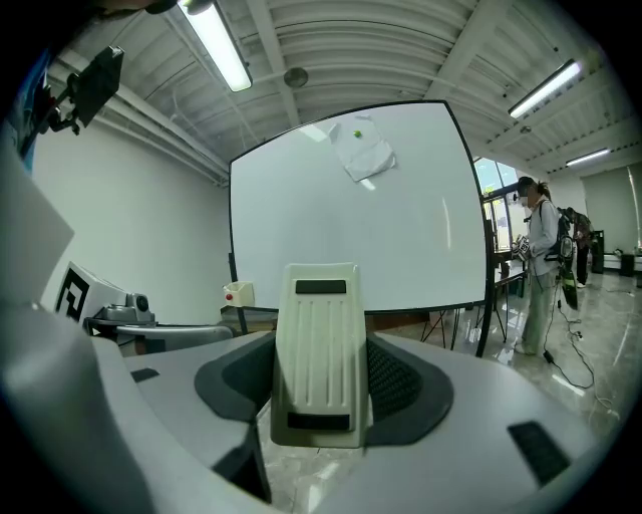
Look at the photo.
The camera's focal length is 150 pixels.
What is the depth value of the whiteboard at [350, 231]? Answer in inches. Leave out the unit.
22.8
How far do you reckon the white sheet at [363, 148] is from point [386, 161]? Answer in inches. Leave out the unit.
4.5
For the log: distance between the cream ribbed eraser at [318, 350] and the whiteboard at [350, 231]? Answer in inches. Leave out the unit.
21.1
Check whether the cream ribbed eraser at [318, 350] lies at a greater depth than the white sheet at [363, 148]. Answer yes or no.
no
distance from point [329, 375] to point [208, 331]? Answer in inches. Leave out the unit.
4.3
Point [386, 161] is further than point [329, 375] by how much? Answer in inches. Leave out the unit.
16.9
